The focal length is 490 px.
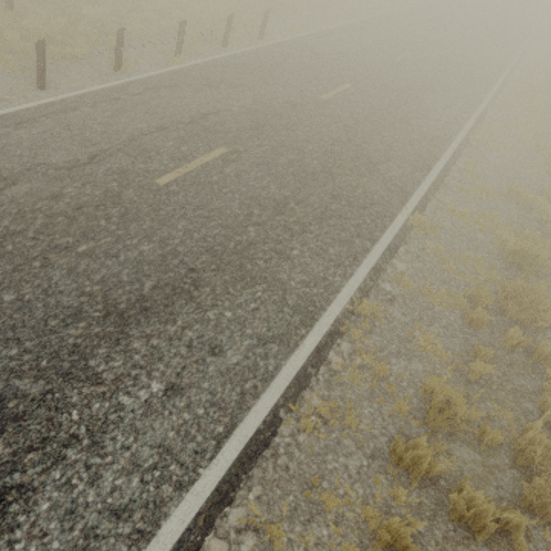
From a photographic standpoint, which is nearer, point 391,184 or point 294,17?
point 391,184

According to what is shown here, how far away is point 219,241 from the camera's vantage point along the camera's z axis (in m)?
7.51

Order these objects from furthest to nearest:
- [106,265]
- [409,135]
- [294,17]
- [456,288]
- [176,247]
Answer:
[294,17] → [409,135] → [456,288] → [176,247] → [106,265]

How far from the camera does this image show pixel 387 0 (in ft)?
110

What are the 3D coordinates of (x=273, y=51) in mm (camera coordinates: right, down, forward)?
(-192, -7536, 16750)

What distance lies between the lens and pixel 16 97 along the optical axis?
9.75 metres

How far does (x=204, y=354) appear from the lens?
5.75 metres

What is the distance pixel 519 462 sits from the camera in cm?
617

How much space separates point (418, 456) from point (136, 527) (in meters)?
3.11

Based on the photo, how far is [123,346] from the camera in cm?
542

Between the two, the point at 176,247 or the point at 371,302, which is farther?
the point at 371,302

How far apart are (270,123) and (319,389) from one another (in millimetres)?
7404

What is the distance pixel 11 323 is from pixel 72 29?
1257 centimetres

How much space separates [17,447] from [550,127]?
18501 millimetres

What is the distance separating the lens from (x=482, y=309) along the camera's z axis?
808cm

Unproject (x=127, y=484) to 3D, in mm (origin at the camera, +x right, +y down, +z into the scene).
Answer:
(-1371, 1920, 4320)

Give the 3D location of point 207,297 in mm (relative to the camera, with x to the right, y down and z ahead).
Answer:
(-945, 297, 6490)

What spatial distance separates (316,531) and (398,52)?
20.3m

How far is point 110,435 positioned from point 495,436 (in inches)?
179

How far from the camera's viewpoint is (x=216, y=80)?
13060 mm

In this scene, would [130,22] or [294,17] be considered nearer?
[130,22]

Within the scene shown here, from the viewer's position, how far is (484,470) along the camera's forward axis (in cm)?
604

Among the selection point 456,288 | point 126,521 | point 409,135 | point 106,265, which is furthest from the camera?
point 409,135
